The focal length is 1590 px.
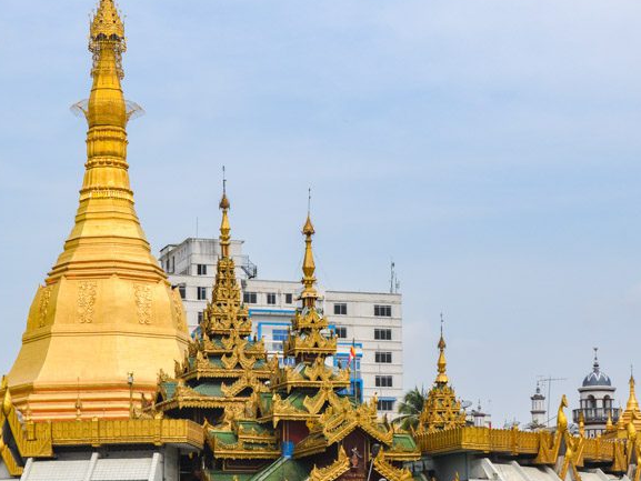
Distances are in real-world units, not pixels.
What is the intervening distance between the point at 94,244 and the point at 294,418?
16862 mm

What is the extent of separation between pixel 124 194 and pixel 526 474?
937 inches

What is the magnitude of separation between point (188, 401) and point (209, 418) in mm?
1280

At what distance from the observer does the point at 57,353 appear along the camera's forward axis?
68528mm

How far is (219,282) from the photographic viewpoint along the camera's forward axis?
70.0m

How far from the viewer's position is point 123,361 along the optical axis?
223ft

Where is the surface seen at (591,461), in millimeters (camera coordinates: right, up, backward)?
(11642, -9493, -68067)

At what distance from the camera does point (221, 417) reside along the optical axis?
211 ft

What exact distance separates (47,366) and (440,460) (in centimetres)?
1762

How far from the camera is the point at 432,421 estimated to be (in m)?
69.8

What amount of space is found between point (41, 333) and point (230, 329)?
28.9ft

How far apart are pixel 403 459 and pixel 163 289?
16910 mm

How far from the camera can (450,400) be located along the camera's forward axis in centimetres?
7066

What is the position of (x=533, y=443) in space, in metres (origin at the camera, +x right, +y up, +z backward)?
(8.53, -8.13, -63.40)

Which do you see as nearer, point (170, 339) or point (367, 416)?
point (367, 416)

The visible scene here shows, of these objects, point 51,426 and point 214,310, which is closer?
point 51,426

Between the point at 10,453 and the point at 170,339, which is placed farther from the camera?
the point at 170,339

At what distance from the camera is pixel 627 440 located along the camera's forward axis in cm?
7121

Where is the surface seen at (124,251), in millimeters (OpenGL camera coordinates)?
(-8859, -506, -72170)

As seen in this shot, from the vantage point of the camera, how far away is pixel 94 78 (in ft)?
247

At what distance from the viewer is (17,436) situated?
188ft
